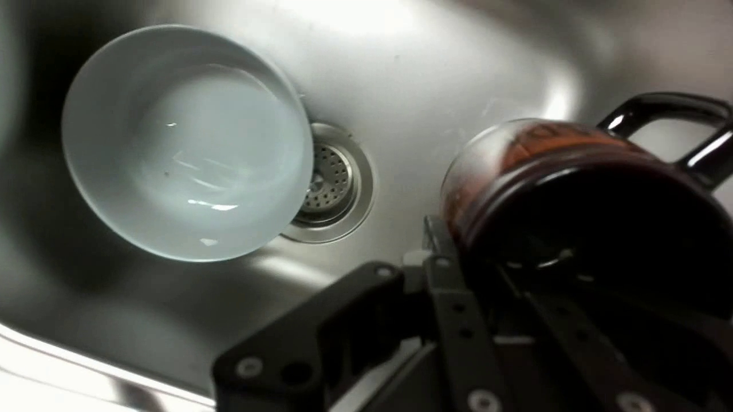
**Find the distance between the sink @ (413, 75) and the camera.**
Its depth is about 14.0 inches.

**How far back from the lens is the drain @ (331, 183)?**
15.5 inches, roughly.

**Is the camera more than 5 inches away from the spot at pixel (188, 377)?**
Yes.

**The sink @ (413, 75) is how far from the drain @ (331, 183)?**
Close to 4.8 inches.

